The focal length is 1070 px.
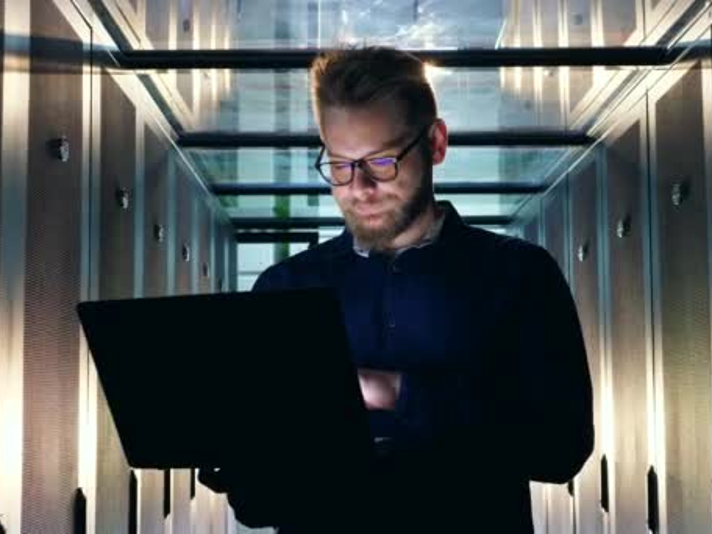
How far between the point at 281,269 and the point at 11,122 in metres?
1.49

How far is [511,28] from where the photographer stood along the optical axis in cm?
510

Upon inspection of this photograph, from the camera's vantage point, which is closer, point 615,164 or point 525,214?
point 615,164

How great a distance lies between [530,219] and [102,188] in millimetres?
5552

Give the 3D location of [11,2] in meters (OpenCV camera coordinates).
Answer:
(-1.03, -0.79, 3.19)

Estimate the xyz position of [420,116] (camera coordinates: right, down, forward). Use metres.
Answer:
(0.12, -0.28, 1.97)

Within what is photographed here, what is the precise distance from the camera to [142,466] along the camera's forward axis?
162cm

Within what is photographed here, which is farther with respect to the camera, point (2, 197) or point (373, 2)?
point (373, 2)

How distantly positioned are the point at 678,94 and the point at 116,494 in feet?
10.2

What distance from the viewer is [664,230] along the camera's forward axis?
5.07 metres

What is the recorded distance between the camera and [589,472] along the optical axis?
737cm

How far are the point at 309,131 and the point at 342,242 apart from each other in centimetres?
450

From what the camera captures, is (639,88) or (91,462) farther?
(639,88)

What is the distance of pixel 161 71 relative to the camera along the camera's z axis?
5.07 metres

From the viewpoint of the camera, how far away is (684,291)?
4687mm

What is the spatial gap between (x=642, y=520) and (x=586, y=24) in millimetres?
2567

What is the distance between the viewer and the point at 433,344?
75.0 inches

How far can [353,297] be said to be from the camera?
1996mm

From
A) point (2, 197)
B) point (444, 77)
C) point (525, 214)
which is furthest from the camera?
point (525, 214)

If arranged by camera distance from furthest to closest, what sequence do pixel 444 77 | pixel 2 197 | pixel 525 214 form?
pixel 525 214 → pixel 444 77 → pixel 2 197

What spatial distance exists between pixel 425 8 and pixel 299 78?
957 millimetres

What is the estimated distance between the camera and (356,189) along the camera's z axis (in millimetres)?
1919

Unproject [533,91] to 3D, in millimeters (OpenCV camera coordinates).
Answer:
(959, -950, 5807)
